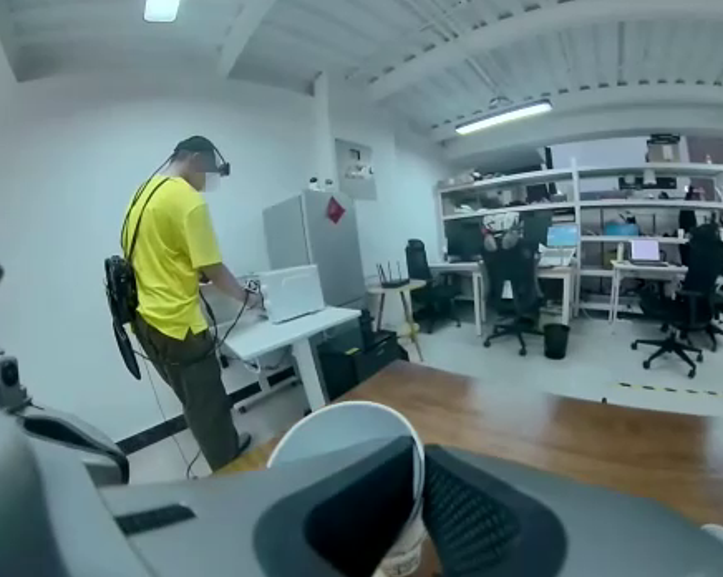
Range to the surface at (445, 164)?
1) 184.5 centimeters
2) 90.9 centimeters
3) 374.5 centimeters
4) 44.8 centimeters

3

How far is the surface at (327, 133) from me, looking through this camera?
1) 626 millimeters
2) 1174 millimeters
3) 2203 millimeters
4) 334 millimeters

3

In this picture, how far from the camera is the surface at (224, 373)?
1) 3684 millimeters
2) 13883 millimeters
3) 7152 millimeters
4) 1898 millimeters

4

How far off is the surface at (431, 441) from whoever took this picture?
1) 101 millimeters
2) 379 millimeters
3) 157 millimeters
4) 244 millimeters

2

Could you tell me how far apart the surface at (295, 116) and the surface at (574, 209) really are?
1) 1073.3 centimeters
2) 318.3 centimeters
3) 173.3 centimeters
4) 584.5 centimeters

2

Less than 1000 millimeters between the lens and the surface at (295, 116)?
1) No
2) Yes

1

